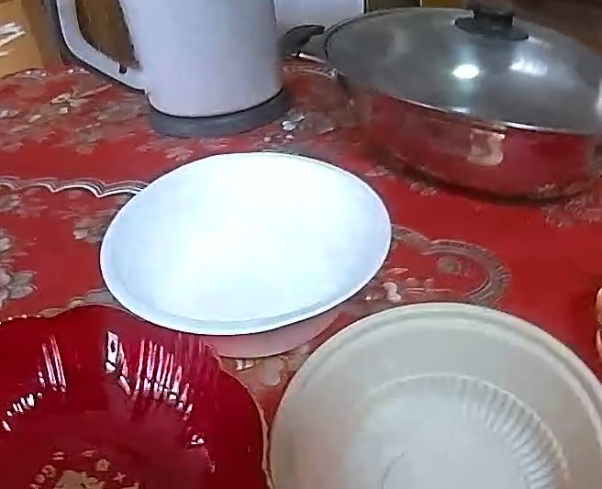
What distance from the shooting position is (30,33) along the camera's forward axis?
1099mm

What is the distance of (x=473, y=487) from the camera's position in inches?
8.98

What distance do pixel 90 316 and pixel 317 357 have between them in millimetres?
111

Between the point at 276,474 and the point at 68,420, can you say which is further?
the point at 68,420

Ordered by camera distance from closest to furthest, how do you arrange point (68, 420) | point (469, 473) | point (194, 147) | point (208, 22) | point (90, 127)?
point (469, 473) < point (68, 420) < point (208, 22) < point (194, 147) < point (90, 127)

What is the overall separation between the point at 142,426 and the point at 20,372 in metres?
0.07

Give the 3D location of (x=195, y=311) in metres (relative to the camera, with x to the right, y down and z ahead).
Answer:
(-0.059, 0.038, 0.314)

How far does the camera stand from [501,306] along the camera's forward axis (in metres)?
0.32

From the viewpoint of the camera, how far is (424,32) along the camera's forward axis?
48.9 centimetres

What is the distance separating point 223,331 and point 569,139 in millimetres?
249

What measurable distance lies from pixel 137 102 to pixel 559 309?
1.514 ft

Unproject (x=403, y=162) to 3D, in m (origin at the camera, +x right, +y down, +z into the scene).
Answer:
(0.081, -0.066, 0.438)

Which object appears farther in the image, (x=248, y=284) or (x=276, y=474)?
(x=248, y=284)

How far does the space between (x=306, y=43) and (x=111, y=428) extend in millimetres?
349

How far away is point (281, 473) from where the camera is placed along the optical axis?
0.624 feet

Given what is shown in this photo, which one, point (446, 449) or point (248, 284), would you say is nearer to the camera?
point (446, 449)

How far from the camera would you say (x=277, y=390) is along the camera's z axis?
0.895ft

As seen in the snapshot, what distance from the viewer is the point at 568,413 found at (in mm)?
219

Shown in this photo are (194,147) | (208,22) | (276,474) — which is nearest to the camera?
(276,474)

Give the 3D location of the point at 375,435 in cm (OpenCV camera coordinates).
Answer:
(3.6, 8.5, 24.7)

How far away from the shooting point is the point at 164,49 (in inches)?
18.14

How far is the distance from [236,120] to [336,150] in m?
0.10

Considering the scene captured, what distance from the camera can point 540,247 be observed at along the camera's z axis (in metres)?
0.36
